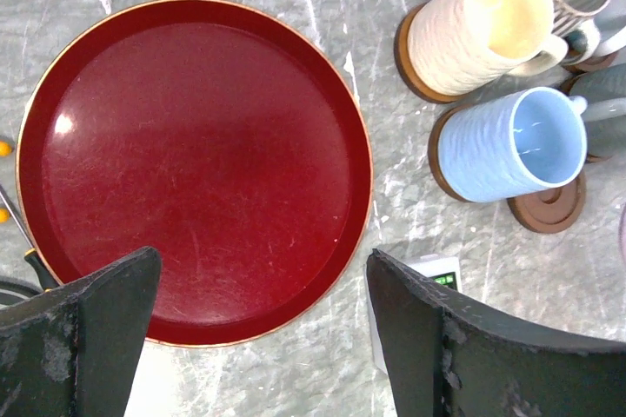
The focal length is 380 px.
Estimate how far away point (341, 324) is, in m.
0.379
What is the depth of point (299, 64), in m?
0.365
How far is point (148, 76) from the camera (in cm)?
33.3
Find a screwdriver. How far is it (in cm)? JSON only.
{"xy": [33, 260], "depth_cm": 29.7}
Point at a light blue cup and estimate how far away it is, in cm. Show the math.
Position in the image: (512, 139)
Endpoints: (505, 97), (526, 193)
Apparent size = √((526 - 505)² + (193 - 97)²) = 98 px
Physical size ≈ 8.8 cm
Distance from the camera = focal length · physical size / apparent size = 380 · 8.8 / 98 = 34.1 cm
